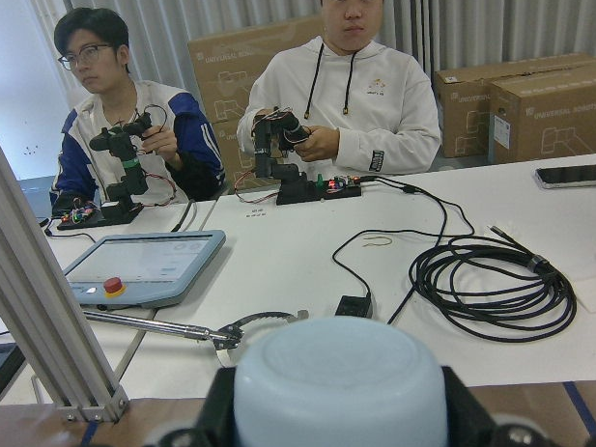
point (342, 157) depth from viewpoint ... 118.3 centimeters
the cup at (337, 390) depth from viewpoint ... 10.9 centimeters
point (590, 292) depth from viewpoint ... 63.1 centimeters
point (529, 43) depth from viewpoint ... 296.1 centimeters
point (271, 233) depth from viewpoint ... 93.3 centimeters
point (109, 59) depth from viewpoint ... 131.1 centimeters
